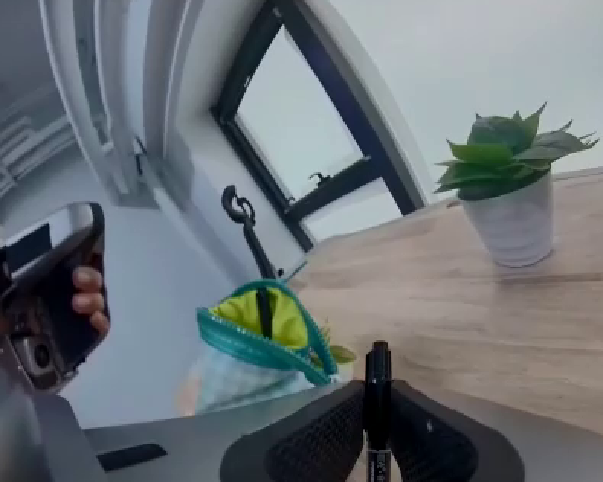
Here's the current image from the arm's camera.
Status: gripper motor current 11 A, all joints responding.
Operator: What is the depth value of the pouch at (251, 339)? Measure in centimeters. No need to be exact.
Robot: ~14 cm
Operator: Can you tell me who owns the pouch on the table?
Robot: No, I can't tell who owns it from the photo.
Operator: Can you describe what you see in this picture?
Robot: A gripper holds a dark pen-like object over a wooden table with an open pouch and a potted plant, while a hand holds a device at the left and a window is in the background.
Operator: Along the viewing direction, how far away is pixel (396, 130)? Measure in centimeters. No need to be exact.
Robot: ~83 cm
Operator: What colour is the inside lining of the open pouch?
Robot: Yellow-green
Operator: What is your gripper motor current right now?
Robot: My gripper motor current is 11 A.
